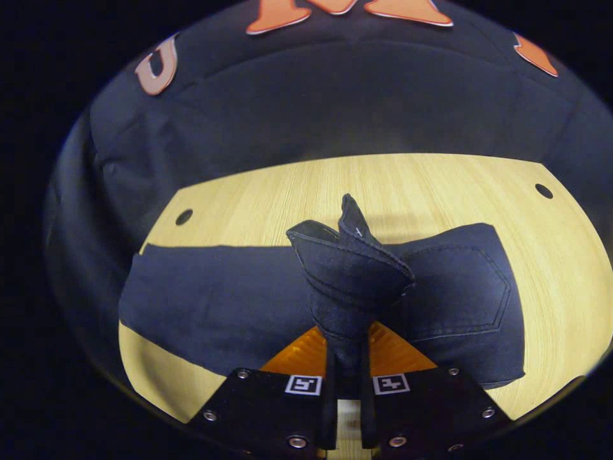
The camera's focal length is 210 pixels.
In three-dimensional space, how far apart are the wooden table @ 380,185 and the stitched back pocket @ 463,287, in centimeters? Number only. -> 27.6
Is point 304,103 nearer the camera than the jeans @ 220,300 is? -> no
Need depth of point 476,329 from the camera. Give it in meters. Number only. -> 0.124
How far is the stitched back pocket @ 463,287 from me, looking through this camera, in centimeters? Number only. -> 15.8
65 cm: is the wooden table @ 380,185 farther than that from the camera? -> no
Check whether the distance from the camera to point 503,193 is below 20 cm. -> no
